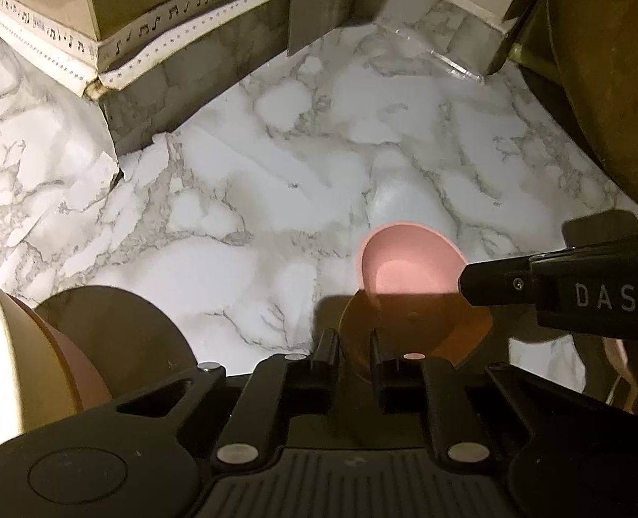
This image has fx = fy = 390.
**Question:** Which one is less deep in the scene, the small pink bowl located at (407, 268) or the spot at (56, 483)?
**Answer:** The spot at (56, 483)

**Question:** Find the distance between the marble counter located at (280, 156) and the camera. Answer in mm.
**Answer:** 226 mm

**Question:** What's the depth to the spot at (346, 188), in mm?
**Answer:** 223 mm

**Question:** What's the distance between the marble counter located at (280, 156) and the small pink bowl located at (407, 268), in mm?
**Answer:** 99 mm

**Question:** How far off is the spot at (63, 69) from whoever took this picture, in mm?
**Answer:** 167 mm

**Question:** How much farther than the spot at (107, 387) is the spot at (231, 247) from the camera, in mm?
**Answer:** 44 mm

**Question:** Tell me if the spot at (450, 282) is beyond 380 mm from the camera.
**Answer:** No

